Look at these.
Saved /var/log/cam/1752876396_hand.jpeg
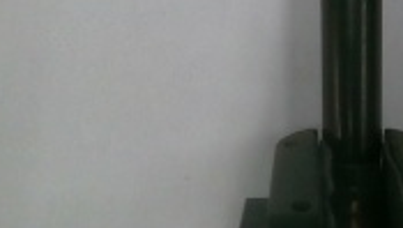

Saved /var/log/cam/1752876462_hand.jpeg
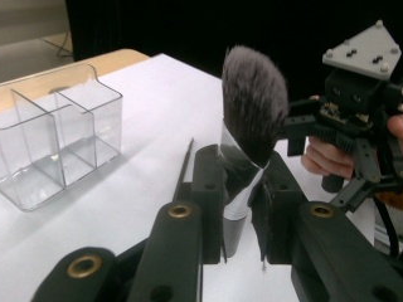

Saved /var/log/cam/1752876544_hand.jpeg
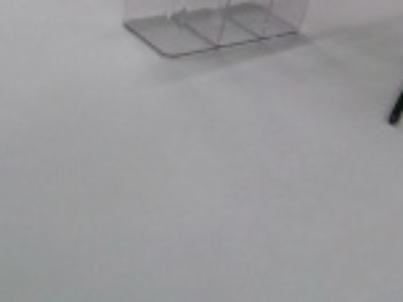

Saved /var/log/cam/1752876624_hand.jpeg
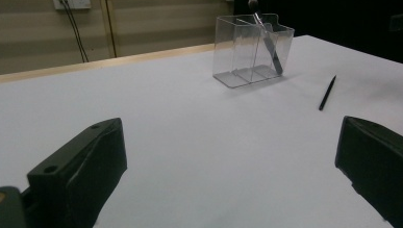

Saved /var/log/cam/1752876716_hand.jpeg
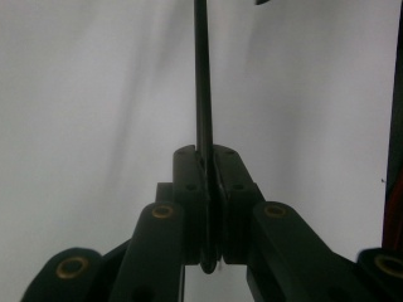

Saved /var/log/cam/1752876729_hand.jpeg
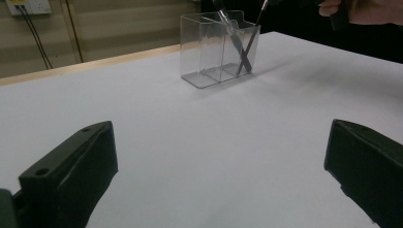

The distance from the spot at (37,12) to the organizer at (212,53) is 122 cm.
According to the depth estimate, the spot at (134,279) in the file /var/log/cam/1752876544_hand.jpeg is 22 cm from the camera.
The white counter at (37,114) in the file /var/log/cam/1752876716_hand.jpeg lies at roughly 14 cm from the camera.
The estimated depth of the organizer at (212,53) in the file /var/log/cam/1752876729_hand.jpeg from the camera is 33 cm.
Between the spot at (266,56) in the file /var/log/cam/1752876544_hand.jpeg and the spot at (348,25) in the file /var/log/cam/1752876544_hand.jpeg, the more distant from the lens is the spot at (348,25) in the file /var/log/cam/1752876544_hand.jpeg.
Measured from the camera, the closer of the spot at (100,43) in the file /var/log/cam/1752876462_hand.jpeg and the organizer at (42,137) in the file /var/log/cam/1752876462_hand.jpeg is the organizer at (42,137) in the file /var/log/cam/1752876462_hand.jpeg.
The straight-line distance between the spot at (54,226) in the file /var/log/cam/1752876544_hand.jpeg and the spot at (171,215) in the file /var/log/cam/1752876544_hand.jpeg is 5 cm.
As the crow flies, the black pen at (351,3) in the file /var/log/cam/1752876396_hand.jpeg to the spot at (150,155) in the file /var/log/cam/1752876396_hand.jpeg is 5 cm.
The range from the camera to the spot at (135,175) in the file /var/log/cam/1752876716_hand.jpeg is 14 cm.
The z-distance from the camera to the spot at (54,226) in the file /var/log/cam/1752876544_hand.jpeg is 23 cm.
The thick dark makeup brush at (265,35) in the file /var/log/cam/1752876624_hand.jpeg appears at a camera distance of 34 cm.
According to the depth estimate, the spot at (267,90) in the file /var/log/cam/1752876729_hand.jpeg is 37 cm from the camera.
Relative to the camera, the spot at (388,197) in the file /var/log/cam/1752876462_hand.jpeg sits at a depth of 31 cm.
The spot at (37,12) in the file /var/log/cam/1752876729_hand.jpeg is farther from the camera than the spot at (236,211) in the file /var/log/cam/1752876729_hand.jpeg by 93 cm.
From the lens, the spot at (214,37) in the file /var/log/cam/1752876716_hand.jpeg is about 18 cm away.
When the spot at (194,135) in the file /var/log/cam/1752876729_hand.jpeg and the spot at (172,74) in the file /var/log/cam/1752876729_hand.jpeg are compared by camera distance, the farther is the spot at (172,74) in the file /var/log/cam/1752876729_hand.jpeg.
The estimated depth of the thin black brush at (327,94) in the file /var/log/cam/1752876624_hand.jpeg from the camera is 36 cm.
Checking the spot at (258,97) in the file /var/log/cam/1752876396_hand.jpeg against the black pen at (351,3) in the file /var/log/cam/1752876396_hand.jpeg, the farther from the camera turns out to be the spot at (258,97) in the file /var/log/cam/1752876396_hand.jpeg.
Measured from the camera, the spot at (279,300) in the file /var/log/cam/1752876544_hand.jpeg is 23 cm away.
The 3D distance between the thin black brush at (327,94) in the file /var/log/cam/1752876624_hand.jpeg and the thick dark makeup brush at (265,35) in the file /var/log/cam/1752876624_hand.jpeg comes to 14 cm.
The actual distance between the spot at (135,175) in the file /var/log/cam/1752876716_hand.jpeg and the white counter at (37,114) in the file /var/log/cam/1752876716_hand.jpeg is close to 6 cm.
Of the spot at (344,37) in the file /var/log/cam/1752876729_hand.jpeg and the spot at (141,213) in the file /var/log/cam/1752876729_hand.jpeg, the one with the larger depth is the spot at (344,37) in the file /var/log/cam/1752876729_hand.jpeg.
